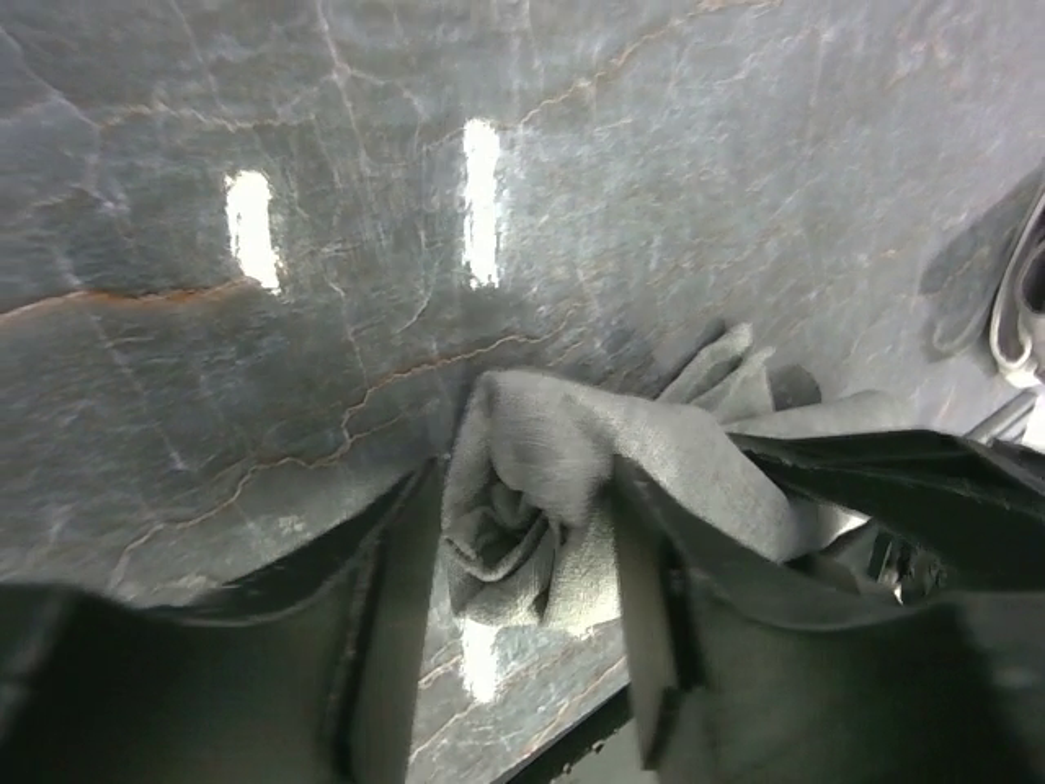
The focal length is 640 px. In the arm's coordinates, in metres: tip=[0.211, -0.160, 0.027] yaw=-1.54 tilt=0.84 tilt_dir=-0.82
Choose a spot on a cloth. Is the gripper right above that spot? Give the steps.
Cloth: pixel (528, 530)
Where the gripper would land: (524, 474)
Error right in the image: about 0.003 m
Error up in the image: about -0.018 m
Image right, in the arm's axes = (cos(yaw), sin(yaw)) = (cos(-1.54), sin(-1.54)) = (0.031, -1.000)
Image up, in the arm's axes = (-sin(yaw), cos(yaw)) = (1.000, 0.031)
Move = error right * image right + error up * image up = 0.003 * (0.031, -1.000) + (-0.018) * (1.000, 0.031) = (-0.018, -0.004) m
New position = tip + move = (0.211, -0.160) + (-0.018, -0.004) = (0.193, -0.164) m
Distance to move = sqrt((-0.018)^2 + (-0.004)^2) = 0.018 m
Lined up (within 0.02 m)? 0.018 < 0.02, so yes
